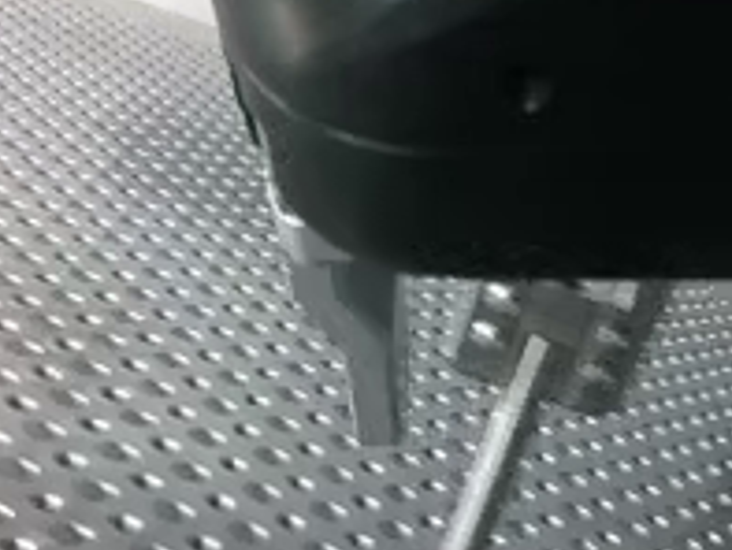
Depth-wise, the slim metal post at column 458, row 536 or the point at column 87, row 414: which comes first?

The slim metal post at column 458, row 536

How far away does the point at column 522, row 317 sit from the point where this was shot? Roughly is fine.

Approximately 18 cm

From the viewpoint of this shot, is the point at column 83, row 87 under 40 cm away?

Nope

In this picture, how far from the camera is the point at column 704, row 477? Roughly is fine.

Approximately 41 cm

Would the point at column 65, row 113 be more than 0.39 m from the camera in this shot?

Yep

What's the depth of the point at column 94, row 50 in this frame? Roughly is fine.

Approximately 67 cm

